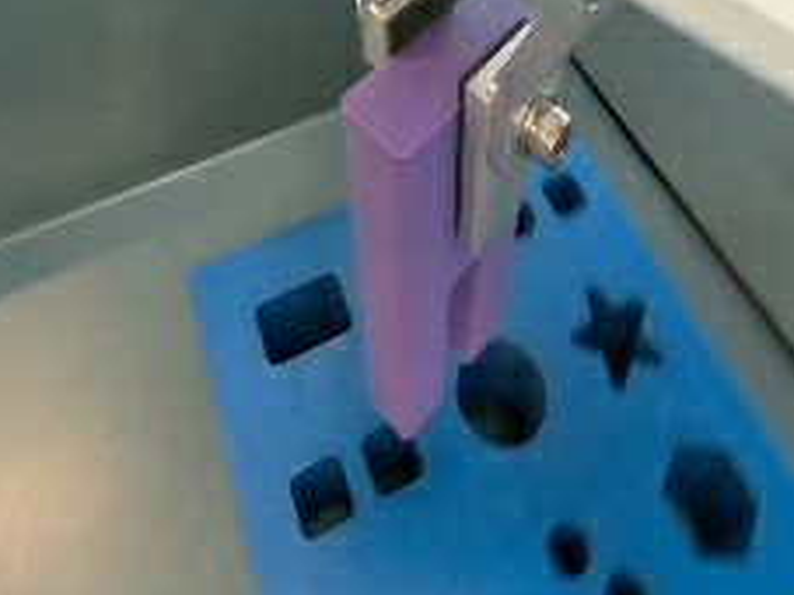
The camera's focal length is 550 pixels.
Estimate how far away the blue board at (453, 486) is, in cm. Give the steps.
Actual span ≈ 23.3 cm
Opposite edges: (246, 541), (751, 409)
Span in pixels = √((751 − 246)² + (541 − 409)²) = 522 px
Distance from the camera = focal length × actual span ÷ span in pixels = 550 × 23.3 ÷ 522 = 24.5 cm
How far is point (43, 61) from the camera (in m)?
0.304
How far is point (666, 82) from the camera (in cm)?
38.0
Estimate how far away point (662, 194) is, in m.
0.383
